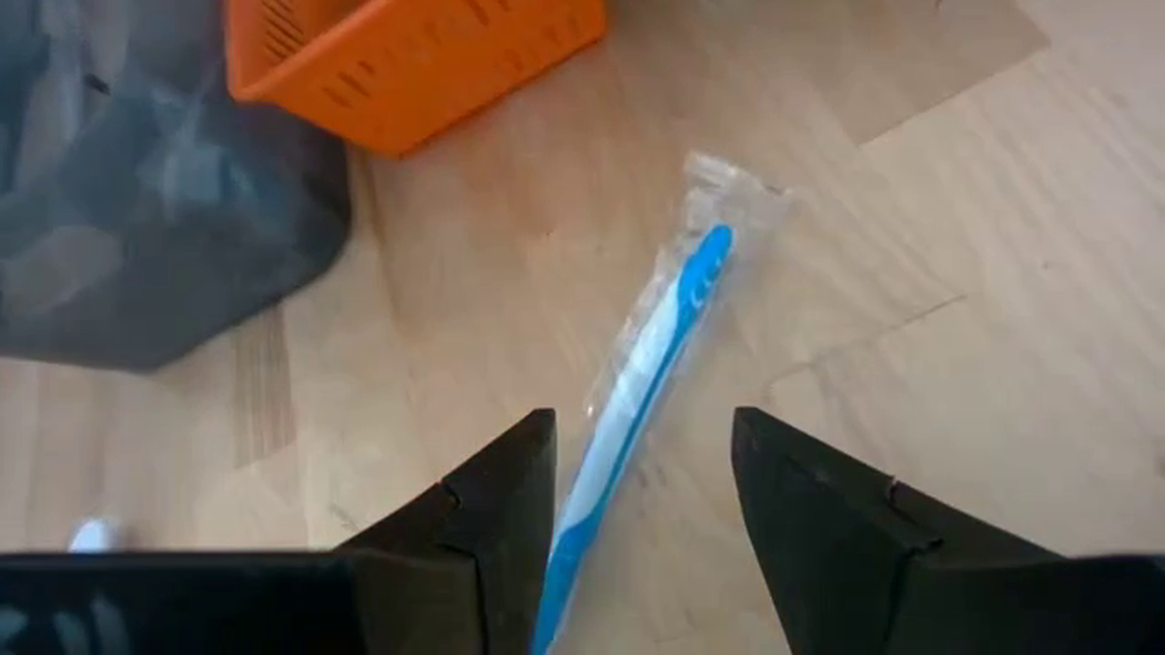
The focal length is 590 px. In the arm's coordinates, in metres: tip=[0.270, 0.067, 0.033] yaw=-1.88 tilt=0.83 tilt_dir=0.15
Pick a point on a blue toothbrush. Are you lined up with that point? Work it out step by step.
Blue toothbrush: at (641, 393)
Going straight down, the gripper lands at: (695, 456)
Error right in the image ≈ -0.010 m
Error up in the image ≈ 0.014 m
Image right, in the arm's axes = (cos(yaw), sin(yaw)) = (cos(-1.88), sin(-1.88)) = (-0.304, -0.953)
Image up, in the arm's axes = (-sin(yaw), cos(yaw)) = (0.953, -0.304)
Move = error right · image right + error up · image up = -0.010 · (-0.304, -0.953) + 0.014 · (0.953, -0.304) = (0.016, 0.005) m
Goal = tip + move = (0.270, 0.067) + (0.016, 0.005) = (0.286, 0.072) m
Length of the move = √(0.016² + 0.005²) = 0.017 m
Lined up (within 0.02 m)? 0.017 < 0.02, so yes
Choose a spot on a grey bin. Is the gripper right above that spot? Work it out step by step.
Grey bin: at (126, 201)
Going straight down, the gripper lands at: (695, 456)
Error right in the image ≈ -0.125 m
Error up in the image ≈ 0.062 m
Image right, in the arm's axes = (cos(yaw), sin(yaw)) = (cos(-1.88), sin(-1.88)) = (-0.304, -0.953)
Image up, in the arm's axes = (-sin(yaw), cos(yaw)) = (0.953, -0.304)
Move = error right · image right + error up · image up = -0.125 · (-0.304, -0.953) + 0.062 · (0.953, -0.304) = (0.097, 0.100) m
Goal = tip + move = (0.270, 0.067) + (0.097, 0.100) = (0.367, 0.167) m
Length of the move = √(0.097² + 0.100²) = 0.139 m
Lined up (within 0.02 m)? 0.139 ≥ 0.02, so no
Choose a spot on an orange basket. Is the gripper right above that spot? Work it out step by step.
Orange basket: at (410, 53)
Going straight down, the gripper lands at: (695, 456)
Error right in the image ≈ -0.061 m
Error up in the image ≈ 0.109 m
Image right, in the arm's axes = (cos(yaw), sin(yaw)) = (cos(-1.88), sin(-1.88)) = (-0.304, -0.953)
Image up, in the arm's axes = (-sin(yaw), cos(yaw)) = (0.953, -0.304)
Move = error right · image right + error up · image up = -0.061 · (-0.304, -0.953) + 0.109 · (0.953, -0.304) = (0.122, 0.025) m
Goal = tip + move = (0.270, 0.067) + (0.122, 0.025) = (0.392, 0.092) m
Length of the move = √(0.122² + 0.025²) = 0.125 m
Lined up (within 0.02 m)? 0.125 ≥ 0.02, so no
